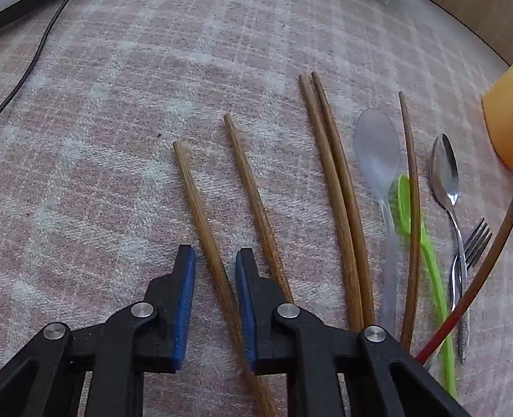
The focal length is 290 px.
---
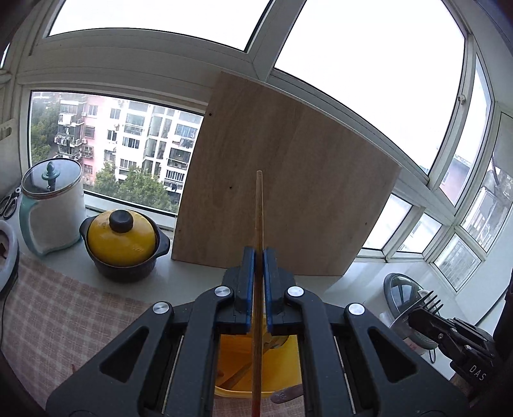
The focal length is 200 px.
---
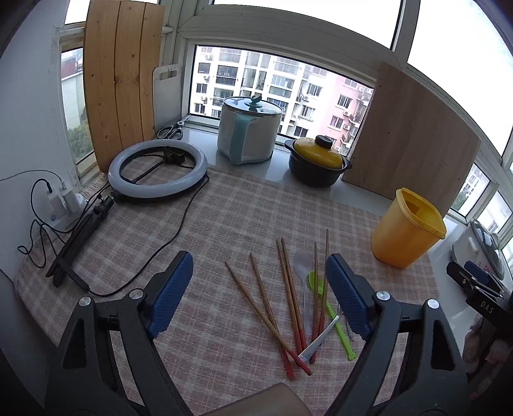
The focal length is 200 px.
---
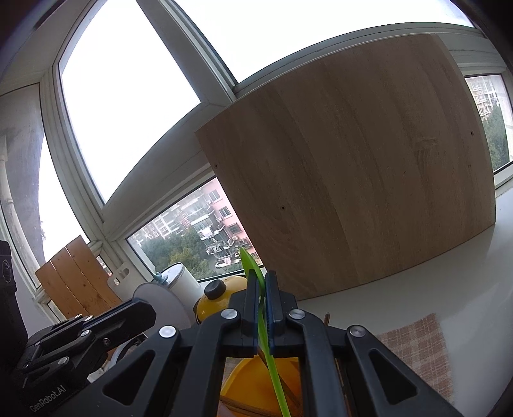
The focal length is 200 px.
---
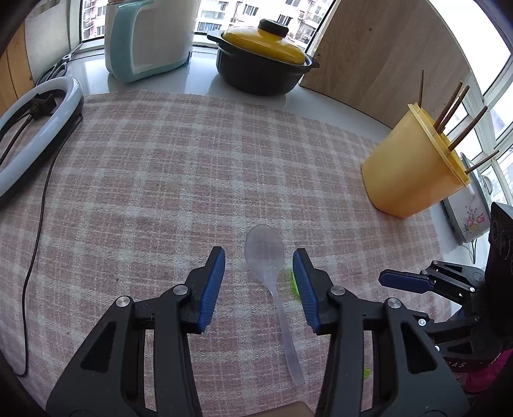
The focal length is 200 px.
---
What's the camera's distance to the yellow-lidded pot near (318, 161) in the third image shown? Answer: 47.3 cm
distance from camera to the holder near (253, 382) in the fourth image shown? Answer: 17.0 cm
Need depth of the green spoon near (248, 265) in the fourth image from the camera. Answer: 12.1 cm
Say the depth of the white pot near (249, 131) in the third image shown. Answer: 45.6 cm
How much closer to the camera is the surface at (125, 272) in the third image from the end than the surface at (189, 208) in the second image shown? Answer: 13.2 cm
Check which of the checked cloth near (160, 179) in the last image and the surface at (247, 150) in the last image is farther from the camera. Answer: The surface at (247, 150) in the last image
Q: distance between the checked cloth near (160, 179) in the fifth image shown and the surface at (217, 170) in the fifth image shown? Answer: 5.8 cm
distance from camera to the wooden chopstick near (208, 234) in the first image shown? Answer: 12.9 cm
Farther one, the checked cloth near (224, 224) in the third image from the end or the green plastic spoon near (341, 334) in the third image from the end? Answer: The checked cloth
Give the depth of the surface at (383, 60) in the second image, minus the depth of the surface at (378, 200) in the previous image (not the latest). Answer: 10.6 cm
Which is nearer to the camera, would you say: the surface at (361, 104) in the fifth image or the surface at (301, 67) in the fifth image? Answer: The surface at (301, 67) in the fifth image
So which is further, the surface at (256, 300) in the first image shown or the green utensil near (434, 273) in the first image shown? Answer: The green utensil near (434, 273) in the first image shown
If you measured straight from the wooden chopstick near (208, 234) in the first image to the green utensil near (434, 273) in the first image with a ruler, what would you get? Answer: 13.7 cm
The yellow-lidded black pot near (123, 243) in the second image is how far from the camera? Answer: 28.6 cm
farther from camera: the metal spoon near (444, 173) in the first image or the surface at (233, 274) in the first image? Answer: The metal spoon near (444, 173) in the first image
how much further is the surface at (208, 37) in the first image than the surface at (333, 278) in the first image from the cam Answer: 2.3 cm
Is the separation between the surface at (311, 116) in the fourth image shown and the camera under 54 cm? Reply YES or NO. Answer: YES
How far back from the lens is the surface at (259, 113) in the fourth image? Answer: 29.0 cm
